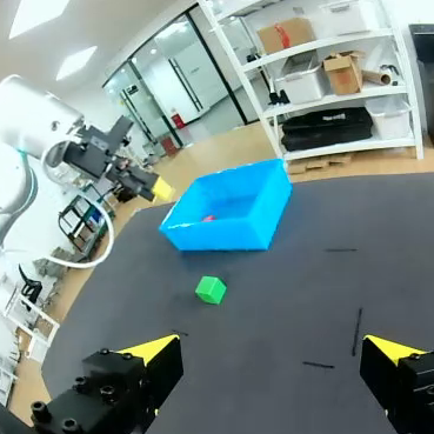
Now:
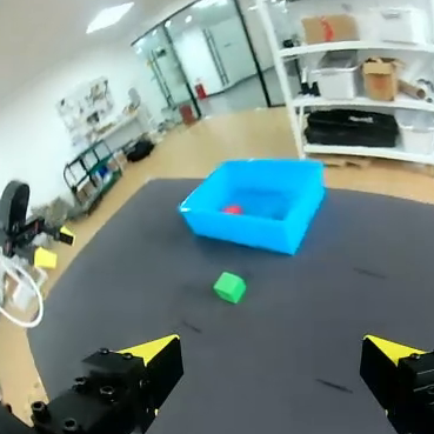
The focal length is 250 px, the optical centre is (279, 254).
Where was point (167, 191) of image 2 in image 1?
[153, 217]
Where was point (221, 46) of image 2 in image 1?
[189, 73]
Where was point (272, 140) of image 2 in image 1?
[252, 155]
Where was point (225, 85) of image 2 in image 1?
[200, 111]
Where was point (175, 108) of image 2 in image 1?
[157, 142]
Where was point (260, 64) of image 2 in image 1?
[230, 84]
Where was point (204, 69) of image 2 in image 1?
[177, 99]
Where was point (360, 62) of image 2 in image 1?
[321, 61]
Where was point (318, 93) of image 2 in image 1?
[287, 100]
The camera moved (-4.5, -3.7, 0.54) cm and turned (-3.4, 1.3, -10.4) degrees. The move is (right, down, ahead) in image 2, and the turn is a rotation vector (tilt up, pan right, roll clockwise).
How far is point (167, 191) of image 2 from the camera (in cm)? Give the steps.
In image 1: (153, 217)
Lens distortion: too large to triangulate
Estimated depth ≈ 64.6 cm
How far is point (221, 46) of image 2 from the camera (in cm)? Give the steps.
In image 1: (189, 73)
Lens distortion: too large to triangulate
Estimated depth ≈ 277.7 cm
